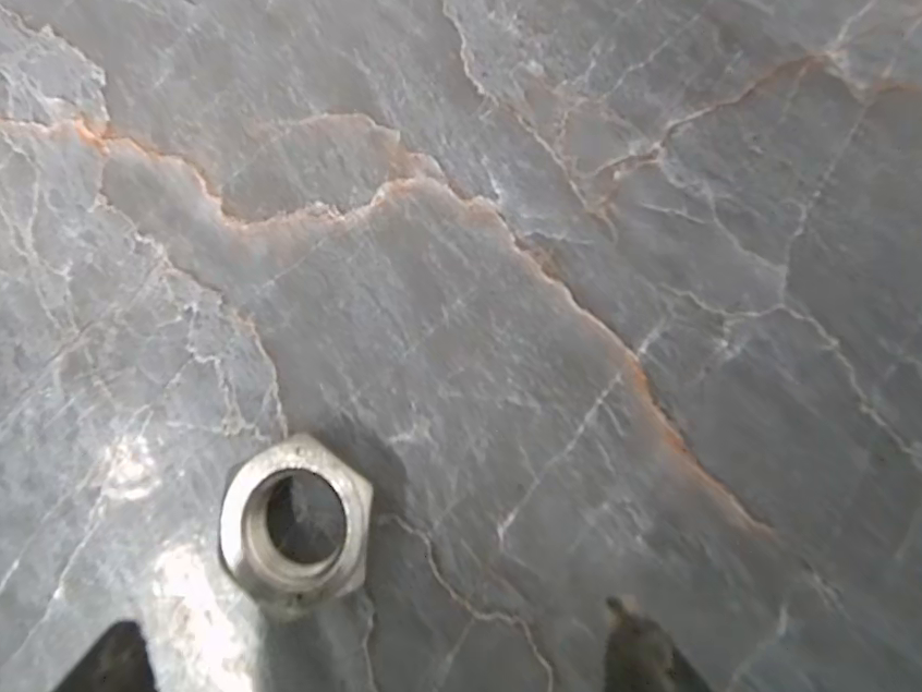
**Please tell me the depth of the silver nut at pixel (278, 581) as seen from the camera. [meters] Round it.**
approx. 0.11 m

